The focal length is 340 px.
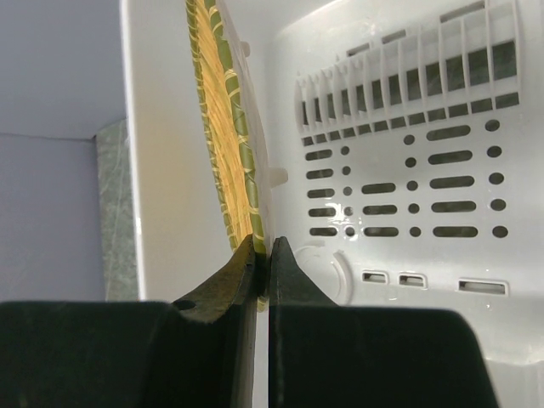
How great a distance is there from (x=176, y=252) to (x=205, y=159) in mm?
84

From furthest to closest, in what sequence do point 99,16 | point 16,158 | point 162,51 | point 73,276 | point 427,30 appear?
point 73,276
point 16,158
point 99,16
point 162,51
point 427,30

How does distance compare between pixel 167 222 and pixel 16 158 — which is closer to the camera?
pixel 167 222

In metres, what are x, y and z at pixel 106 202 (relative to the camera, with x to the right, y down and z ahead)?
(-0.352, 0.001, 0.679)

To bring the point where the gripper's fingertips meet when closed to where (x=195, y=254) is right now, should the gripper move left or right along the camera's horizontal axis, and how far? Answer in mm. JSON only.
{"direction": "left", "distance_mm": 66}

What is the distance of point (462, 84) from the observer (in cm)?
23.7

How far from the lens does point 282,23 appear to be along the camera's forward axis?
0.327 metres

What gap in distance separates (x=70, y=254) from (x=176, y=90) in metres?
0.579

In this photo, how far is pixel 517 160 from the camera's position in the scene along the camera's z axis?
220mm

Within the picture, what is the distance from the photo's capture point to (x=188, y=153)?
28.4cm

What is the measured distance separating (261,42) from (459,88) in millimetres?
196

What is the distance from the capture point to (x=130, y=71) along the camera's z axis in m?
0.256

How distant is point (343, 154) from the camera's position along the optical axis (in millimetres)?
302

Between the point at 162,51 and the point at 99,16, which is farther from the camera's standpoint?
the point at 99,16

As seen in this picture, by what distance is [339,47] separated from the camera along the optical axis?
0.298 meters

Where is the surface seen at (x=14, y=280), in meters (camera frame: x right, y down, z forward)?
(-0.496, 0.148, 0.622)

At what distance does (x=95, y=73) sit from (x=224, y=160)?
13.53 inches

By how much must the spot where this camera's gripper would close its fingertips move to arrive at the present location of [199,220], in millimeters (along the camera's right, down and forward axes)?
(-63, -3, 139)

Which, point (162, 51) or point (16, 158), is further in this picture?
point (16, 158)

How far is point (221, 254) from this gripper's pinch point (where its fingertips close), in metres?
0.162

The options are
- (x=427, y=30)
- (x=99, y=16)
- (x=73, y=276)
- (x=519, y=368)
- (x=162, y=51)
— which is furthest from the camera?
(x=73, y=276)

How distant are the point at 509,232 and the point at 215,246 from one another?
0.226m

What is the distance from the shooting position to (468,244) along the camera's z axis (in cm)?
24.0

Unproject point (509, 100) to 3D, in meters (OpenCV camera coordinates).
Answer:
(0.154, -0.068, 0.220)

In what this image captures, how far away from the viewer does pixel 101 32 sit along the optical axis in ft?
1.144

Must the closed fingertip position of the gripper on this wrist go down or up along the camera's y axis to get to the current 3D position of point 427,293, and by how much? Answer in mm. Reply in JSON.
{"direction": "down", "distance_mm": 53}

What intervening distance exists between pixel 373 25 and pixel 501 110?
0.124 m
